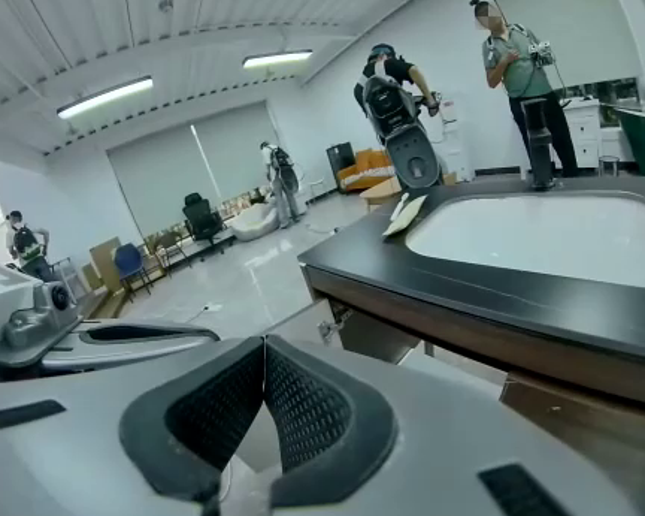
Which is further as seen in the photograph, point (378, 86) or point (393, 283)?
point (378, 86)

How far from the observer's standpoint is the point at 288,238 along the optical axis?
324.6 cm

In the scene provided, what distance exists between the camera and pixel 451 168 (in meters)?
2.962

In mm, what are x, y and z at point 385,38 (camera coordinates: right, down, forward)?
(1249, -3393, 2708)

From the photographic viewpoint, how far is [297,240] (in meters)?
3.074

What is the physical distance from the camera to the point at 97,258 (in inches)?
104.76

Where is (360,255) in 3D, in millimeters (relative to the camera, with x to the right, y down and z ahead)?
(70, -5, 426)

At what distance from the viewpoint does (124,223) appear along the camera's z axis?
2943 millimetres

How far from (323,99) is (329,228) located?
3157 millimetres

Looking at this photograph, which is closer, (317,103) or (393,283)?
(393,283)

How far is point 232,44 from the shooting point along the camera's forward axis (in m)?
1.948

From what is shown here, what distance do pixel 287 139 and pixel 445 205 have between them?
4.576 metres

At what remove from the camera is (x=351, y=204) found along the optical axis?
148.88 inches

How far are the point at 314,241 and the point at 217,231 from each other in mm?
1981

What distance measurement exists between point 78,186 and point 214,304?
3.408m

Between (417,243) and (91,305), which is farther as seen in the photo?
(91,305)

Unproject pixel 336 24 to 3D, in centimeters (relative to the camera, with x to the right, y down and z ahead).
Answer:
(47.5, -363.8, 258.0)

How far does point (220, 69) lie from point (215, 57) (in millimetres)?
417

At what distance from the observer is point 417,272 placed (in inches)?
12.88

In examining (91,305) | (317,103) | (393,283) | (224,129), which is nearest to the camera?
(393,283)

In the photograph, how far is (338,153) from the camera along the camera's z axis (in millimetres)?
4327

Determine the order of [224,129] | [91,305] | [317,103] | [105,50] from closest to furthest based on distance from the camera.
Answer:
[105,50]
[91,305]
[224,129]
[317,103]

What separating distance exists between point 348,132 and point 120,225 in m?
4.793
